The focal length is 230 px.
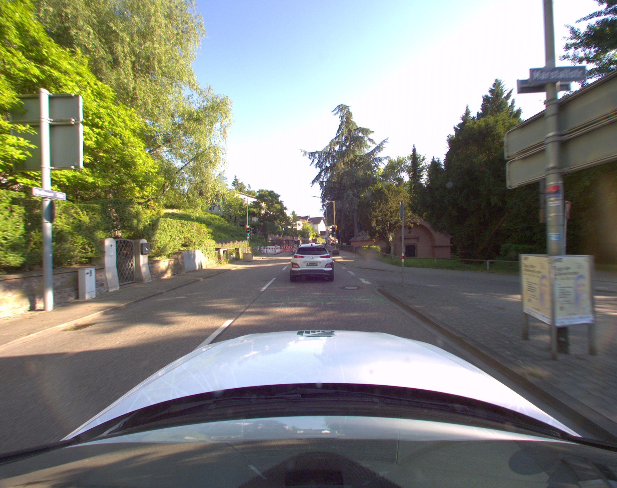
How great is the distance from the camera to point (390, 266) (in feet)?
49.7

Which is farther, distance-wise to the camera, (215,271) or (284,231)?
(284,231)

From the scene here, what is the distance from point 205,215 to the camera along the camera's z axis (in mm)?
47921

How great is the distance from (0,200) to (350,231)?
3969 centimetres

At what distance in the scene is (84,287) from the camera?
699cm

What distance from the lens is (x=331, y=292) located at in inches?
289

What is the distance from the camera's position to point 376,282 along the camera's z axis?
897 cm

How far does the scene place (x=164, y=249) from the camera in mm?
12154

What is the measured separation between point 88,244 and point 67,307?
7.70 feet

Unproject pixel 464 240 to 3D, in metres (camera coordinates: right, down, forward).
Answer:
(9.05, -0.11, 13.80)

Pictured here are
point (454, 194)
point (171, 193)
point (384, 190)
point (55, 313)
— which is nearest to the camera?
point (55, 313)

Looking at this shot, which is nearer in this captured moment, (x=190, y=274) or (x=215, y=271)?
(x=190, y=274)

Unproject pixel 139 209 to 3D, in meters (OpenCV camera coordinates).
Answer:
(-7.29, -1.37, 9.69)

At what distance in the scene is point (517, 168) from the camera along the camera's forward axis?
12.2ft

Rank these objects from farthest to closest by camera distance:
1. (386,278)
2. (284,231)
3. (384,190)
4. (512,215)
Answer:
(284,231)
(384,190)
(512,215)
(386,278)

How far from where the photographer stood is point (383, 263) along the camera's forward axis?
16.4 m

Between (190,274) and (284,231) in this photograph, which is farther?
(284,231)

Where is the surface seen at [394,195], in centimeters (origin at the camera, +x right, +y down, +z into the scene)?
(710, -409, 2015)

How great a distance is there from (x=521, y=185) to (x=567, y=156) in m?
0.68

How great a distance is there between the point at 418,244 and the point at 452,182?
48.3 feet

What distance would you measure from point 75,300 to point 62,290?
1.56 ft

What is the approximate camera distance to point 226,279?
11177 millimetres

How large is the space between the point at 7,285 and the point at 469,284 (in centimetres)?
1354
